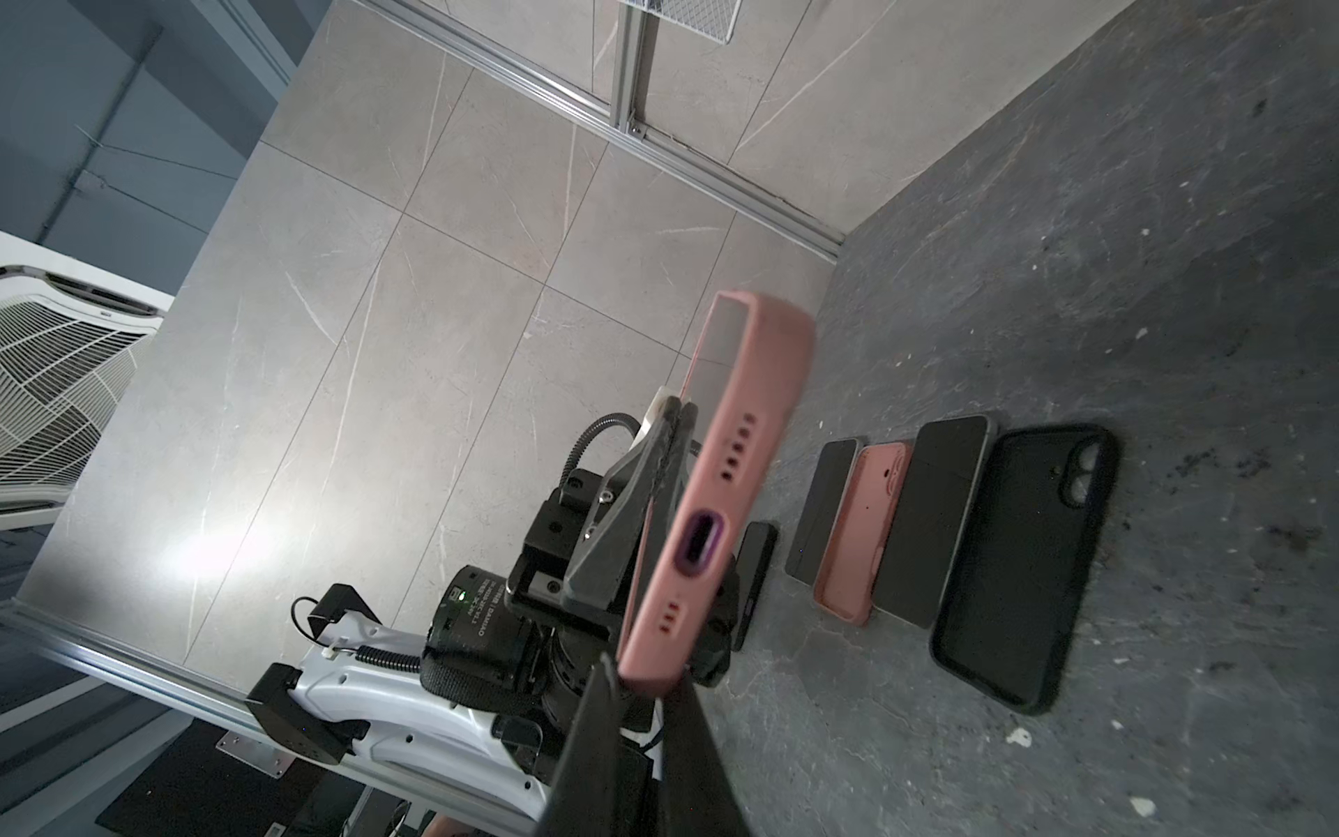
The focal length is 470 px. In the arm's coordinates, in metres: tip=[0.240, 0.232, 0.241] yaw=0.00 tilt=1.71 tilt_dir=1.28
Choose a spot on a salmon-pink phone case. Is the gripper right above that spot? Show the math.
Salmon-pink phone case: at (769, 373)
Where the gripper would land: below the picture
Gap right in the picture ≈ 0.062 m
Gap up in the picture ≈ -0.019 m (measured in the arm's xy plane; from this camera angle, the point appears above the landing spot)
Picture right, in the arm's axes = (cos(yaw), sin(yaw)) = (cos(0.00), sin(0.00)) = (1.000, 0.000)
Picture up, in the arm's axes = (-sin(yaw), cos(yaw)) = (0.000, 1.000)
Move = gap right × picture right + gap up × picture up = 0.062 × (1.000, 0.000) + (-0.019) × (0.000, 1.000) = (0.062, -0.019) m
New position = tip + move = (0.240, 0.232) + (0.062, -0.019) = (0.302, 0.213) m
Distance to move = √(0.062² + (-0.019)²) = 0.065 m
Lined up (within 0.02 m)? 0.065 ≥ 0.02, so no
